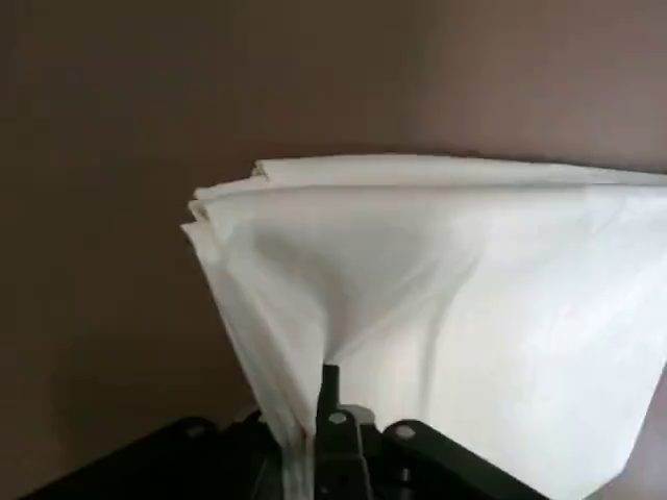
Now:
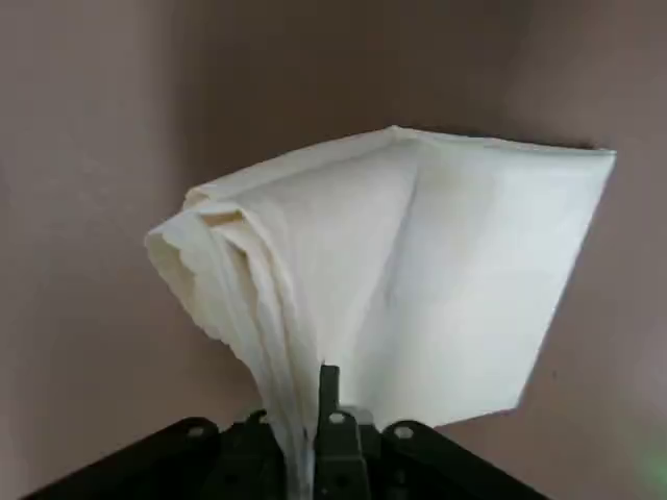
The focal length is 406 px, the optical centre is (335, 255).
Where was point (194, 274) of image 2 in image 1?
moved
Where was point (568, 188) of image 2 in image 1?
[517, 225]
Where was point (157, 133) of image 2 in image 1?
out of view
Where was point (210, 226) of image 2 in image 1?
moved
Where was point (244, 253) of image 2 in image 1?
moved
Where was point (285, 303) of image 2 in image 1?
moved
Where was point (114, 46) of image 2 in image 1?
out of view
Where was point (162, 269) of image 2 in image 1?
moved
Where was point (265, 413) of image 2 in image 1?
on the gripper
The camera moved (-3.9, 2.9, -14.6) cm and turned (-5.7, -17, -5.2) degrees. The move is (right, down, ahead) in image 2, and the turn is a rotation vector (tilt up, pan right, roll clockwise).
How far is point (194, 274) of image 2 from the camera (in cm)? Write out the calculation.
In image 1: it moved, so can't triangulate
Estimated depth ≈ 12.4 cm
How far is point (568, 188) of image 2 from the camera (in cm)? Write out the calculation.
In image 1: (517, 225)
Lens distortion: small
Without the rotation = (517, 225) rotated by (5.7, 17, 5.2) degrees = (698, 200)
Shift in x = 698 - 568 = 130 px
Pixels from centre = 698 - 335 = 363 px
Depth = (focal length · move right - pixels from centre · move ahead) / shift = (406 · (-3.9) - 363 · (-14.6)) / 130 = (-1583.4 - (-5299.8)) / 130 = 3716.4 / 130 = 28.6 cm
